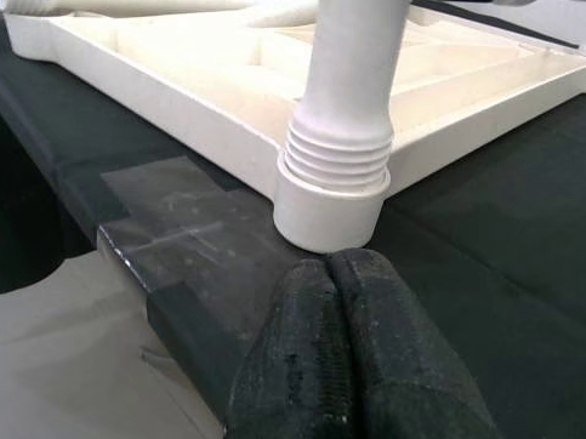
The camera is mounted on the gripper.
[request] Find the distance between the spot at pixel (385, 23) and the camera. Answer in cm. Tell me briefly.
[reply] In this image, the depth of the spot at pixel (385, 23) is roughly 17.4 cm.
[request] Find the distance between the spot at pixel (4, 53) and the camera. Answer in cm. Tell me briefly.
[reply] In this image, the depth of the spot at pixel (4, 53) is roughly 42.4 cm.
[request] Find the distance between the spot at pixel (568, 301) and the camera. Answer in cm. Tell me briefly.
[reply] In this image, the depth of the spot at pixel (568, 301) is roughly 21.5 cm.
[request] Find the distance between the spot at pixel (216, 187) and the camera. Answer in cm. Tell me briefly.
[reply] In this image, the depth of the spot at pixel (216, 187) is roughly 26.6 cm.
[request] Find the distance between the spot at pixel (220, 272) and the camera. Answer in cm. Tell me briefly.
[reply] In this image, the depth of the spot at pixel (220, 272) is roughly 21.0 cm.
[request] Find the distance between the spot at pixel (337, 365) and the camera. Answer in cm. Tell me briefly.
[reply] In this image, the depth of the spot at pixel (337, 365) is roughly 6.4 cm.
